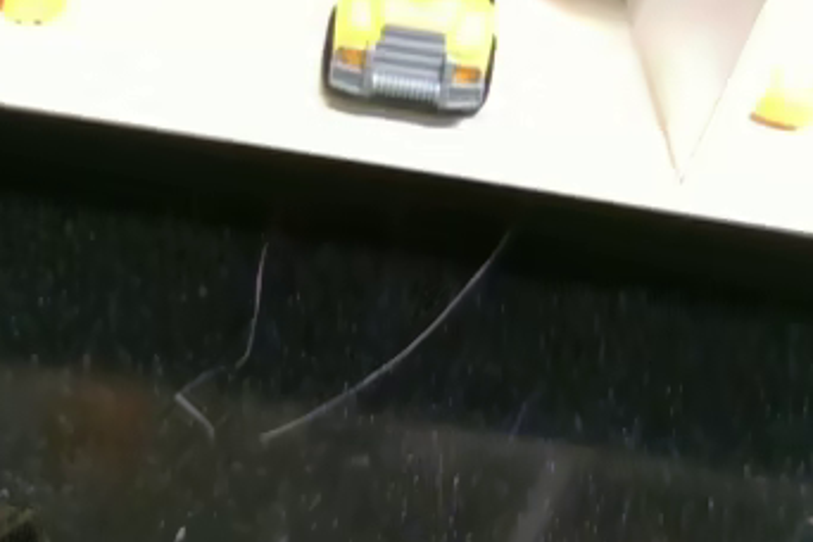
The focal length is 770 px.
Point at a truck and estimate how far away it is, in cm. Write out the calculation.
Location: (410, 53)
Opposite edges: (333, 7), (493, 7)
Size in the image = 493 - 333 = 160 px
Physical size ≈ 5.4 cm
Depth = focal length × physical size / size in the image = 770 × 5.4 / 160 = 26.0 cm
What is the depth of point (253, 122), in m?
0.274
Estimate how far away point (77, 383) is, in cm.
30.1
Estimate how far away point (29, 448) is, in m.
0.278
